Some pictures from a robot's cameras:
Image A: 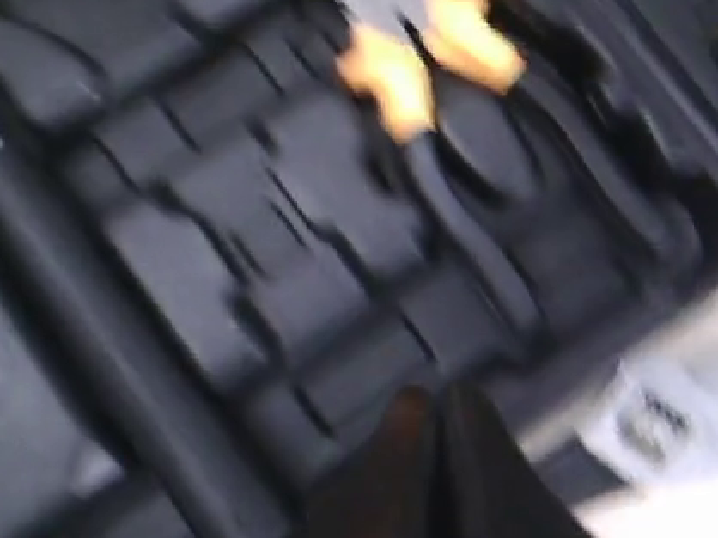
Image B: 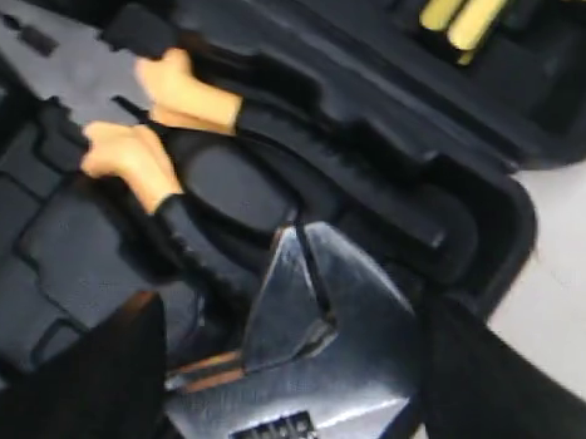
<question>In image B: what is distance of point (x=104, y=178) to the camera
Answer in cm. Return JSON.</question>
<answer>{"estimate_cm": 17.3}</answer>
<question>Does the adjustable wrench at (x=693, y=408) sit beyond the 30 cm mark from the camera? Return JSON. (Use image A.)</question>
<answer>{"estimate": false}</answer>
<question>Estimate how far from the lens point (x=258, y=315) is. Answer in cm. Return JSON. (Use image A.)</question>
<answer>{"estimate_cm": 21.8}</answer>
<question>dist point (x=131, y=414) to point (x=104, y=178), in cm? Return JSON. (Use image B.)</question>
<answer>{"estimate_cm": 8.8}</answer>
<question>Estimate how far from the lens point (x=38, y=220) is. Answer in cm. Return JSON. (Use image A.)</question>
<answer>{"estimate_cm": 22.5}</answer>
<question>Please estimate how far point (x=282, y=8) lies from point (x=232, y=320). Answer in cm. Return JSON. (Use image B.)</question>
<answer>{"estimate_cm": 8.7}</answer>
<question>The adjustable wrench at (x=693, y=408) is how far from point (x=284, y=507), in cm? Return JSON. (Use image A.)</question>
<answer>{"estimate_cm": 11.2}</answer>
